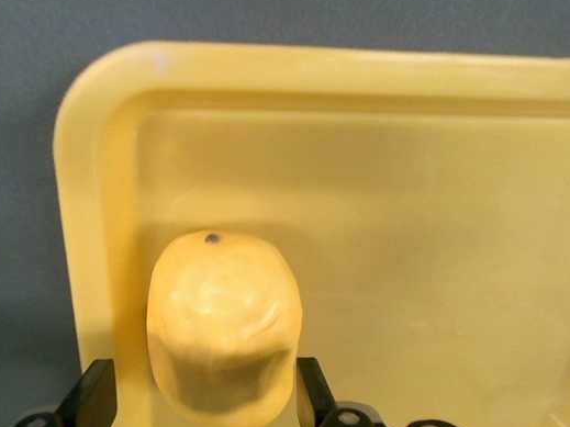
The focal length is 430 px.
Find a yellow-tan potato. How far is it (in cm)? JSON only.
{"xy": [224, 329], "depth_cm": 14.7}
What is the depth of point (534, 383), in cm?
25.1
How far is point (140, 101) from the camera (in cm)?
14.9
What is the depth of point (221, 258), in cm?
15.3
